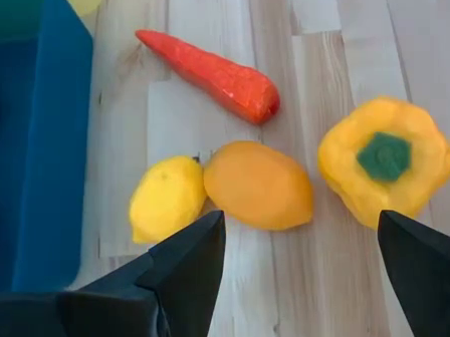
If the picture were rotated 270 degrees clockwise, would the orange fruit @ column 260, row 184 appear above or below the yellow pepper @ column 386, row 158?

below

If you subtract the horizontal image position of the yellow pepper @ column 386, row 158 from that of the orange fruit @ column 260, row 184, measured from the left edge, is the result positive?

no

From the camera's view, which side of the lemon @ column 166, row 197, left or right, is farther from the gripper?

left

